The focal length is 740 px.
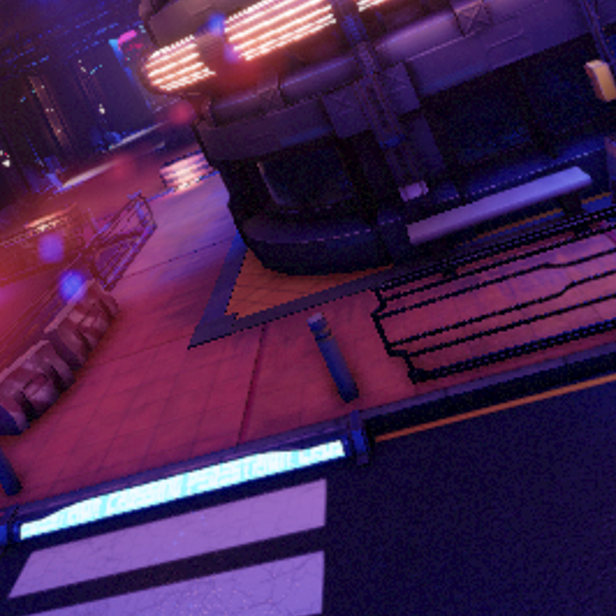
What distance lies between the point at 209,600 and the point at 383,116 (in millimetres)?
7064

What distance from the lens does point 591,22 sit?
33.0ft

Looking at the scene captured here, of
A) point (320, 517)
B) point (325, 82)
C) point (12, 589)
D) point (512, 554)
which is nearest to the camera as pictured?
point (512, 554)

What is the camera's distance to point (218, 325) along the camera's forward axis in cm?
1306

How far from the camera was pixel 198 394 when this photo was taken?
1110 cm

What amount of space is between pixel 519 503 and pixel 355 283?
5.52 meters

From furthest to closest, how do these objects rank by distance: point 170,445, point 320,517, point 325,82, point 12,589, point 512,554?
1. point 325,82
2. point 170,445
3. point 12,589
4. point 320,517
5. point 512,554

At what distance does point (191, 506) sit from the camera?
9.13 metres

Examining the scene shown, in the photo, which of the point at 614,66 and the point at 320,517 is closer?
the point at 320,517

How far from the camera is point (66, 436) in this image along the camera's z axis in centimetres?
1149

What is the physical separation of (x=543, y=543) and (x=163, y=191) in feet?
73.5

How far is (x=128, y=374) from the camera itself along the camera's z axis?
1275cm

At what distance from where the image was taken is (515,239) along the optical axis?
8.54m

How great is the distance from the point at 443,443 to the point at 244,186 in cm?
896

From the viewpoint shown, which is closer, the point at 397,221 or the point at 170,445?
the point at 170,445

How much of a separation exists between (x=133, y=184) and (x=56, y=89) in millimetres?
23104

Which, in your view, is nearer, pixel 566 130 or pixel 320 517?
pixel 320 517

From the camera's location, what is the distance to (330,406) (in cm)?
955

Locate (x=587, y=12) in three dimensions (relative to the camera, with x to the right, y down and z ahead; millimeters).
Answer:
(3598, -3911, 9995)

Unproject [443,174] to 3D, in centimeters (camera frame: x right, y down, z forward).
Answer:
(212, -223, 1248)

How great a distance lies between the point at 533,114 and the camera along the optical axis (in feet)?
39.6

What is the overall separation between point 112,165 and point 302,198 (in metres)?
31.3

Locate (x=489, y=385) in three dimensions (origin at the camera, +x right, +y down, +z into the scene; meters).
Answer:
(1.82, 0.70, 8.80)
